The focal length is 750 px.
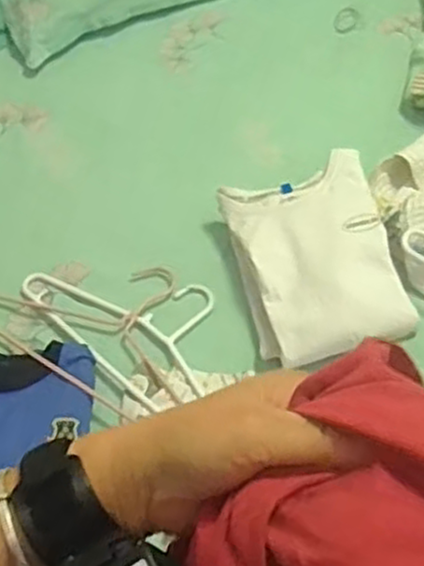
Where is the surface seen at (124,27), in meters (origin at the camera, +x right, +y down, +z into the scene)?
(-0.144, -0.422, 1.241)

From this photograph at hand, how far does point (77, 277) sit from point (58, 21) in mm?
453

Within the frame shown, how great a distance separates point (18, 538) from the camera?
0.331 meters

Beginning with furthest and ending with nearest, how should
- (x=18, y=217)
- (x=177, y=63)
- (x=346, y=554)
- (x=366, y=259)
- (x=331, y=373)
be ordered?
(x=177, y=63) > (x=18, y=217) > (x=366, y=259) > (x=331, y=373) > (x=346, y=554)

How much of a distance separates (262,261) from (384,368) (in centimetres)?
63.4

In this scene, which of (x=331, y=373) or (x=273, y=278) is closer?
(x=331, y=373)

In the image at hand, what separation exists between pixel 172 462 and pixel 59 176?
0.841 meters

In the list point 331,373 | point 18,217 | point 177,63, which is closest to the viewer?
point 331,373

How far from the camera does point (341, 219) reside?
97.5 cm

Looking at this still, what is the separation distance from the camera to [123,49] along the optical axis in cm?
122.2

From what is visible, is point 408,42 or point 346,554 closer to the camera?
point 346,554

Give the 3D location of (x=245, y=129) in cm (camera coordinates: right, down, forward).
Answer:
(5.1, -23.6, 115.4)

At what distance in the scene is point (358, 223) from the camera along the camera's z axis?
0.970m

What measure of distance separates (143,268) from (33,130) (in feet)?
0.990

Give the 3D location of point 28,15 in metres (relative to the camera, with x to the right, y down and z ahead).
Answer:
(-0.290, -0.424, 1.193)

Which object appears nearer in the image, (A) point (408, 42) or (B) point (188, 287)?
(B) point (188, 287)

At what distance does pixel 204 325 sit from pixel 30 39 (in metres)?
0.564

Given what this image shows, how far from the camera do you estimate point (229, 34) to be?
4.105 ft

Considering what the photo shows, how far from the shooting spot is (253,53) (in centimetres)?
123.6

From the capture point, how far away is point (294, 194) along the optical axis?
3.319 feet

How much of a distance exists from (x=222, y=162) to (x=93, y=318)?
31.2cm

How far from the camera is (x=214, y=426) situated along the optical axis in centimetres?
32.4

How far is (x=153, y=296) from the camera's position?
100.7 cm
